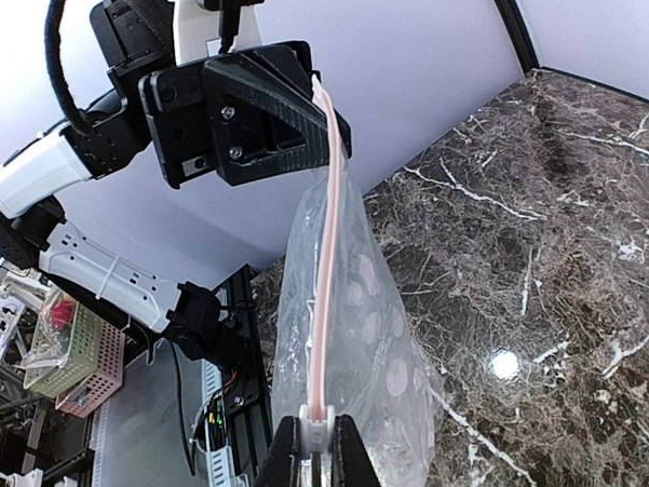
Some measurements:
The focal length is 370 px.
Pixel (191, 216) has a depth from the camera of 64.3 cm.
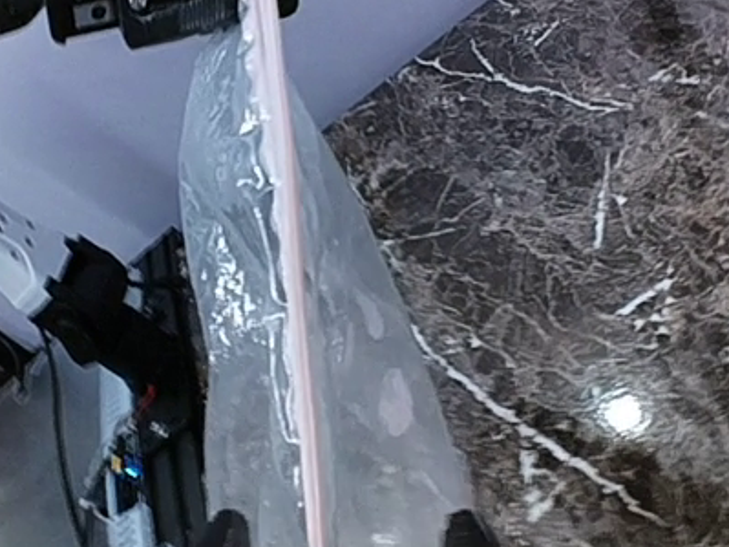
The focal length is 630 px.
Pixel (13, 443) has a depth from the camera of 66.6 cm.
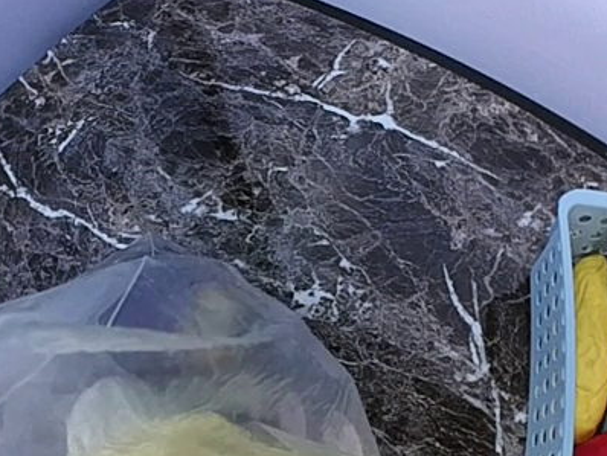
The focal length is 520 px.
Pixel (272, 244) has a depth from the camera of 36.7 cm.
